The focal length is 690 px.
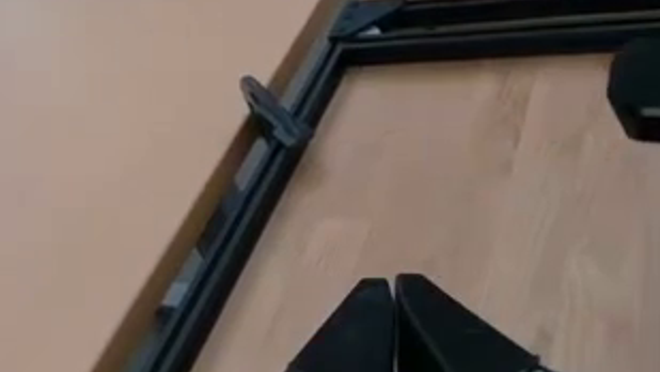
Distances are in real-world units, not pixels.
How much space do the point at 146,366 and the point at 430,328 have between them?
1.280 feet

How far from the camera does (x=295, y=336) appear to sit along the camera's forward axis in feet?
1.442

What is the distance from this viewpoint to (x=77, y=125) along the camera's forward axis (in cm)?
69.7

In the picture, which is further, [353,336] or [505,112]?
[505,112]

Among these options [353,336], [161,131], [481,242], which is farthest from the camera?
[161,131]

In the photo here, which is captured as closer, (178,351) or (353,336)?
(353,336)

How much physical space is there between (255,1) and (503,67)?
0.315 metres

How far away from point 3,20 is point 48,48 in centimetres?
17.9

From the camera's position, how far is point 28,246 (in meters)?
0.581

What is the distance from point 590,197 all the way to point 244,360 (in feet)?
0.800

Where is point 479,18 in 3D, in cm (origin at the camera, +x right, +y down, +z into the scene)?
(13.9, -15.6, 64.3)

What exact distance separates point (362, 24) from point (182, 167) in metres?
0.226

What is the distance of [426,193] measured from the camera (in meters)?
0.492

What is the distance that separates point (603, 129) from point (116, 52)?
0.541 m

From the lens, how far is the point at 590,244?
415 millimetres

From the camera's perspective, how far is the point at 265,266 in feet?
1.624

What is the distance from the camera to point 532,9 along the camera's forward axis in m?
0.617

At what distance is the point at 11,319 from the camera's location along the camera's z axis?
0.522 meters

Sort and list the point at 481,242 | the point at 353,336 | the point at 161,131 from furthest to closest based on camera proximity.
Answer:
the point at 161,131 → the point at 481,242 → the point at 353,336

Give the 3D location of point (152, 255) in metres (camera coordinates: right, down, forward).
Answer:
(-0.133, 0.052, 0.518)

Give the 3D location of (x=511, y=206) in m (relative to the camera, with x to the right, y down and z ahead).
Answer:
(0.120, 0.014, 0.457)

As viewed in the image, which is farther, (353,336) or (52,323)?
(52,323)

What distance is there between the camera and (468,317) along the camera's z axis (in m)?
0.088
